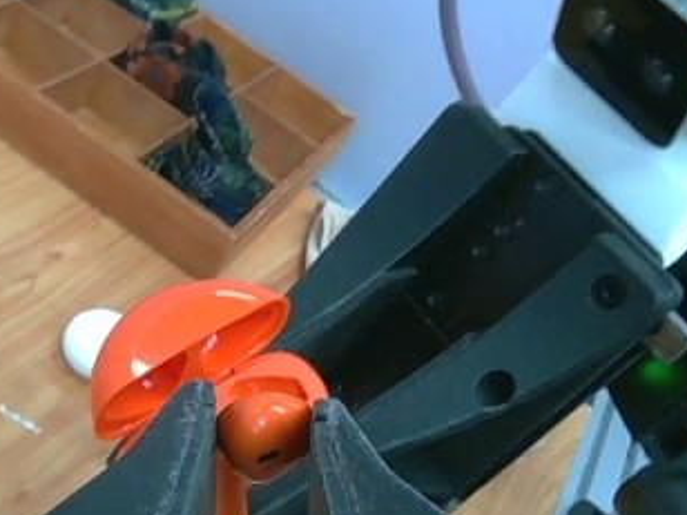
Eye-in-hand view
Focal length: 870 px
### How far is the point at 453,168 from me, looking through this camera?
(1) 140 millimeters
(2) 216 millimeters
(2) 216 millimeters

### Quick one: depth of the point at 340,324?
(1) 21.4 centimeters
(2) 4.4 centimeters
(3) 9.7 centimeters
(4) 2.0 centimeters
(1) 21.4 centimeters

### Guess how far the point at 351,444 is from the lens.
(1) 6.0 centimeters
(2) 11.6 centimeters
(2) 11.6 centimeters

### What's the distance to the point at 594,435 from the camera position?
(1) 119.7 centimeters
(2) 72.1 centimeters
(2) 72.1 centimeters

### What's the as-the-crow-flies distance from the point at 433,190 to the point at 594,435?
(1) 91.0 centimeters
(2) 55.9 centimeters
(2) 55.9 centimeters

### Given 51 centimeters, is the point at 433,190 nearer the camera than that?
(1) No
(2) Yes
(2) Yes

